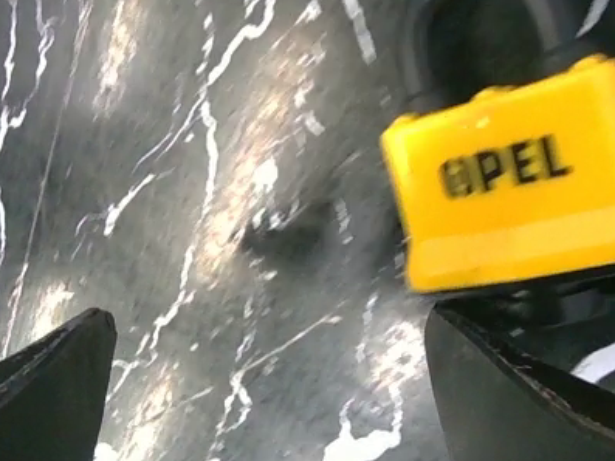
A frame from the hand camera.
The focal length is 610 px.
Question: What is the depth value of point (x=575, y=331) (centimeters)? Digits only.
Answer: 14.2

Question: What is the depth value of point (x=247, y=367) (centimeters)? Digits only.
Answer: 18.2

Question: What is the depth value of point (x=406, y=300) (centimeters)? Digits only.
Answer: 15.5

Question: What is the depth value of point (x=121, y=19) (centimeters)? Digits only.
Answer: 16.3

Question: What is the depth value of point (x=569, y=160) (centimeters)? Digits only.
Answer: 10.7

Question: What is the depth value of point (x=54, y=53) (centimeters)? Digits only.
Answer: 17.5

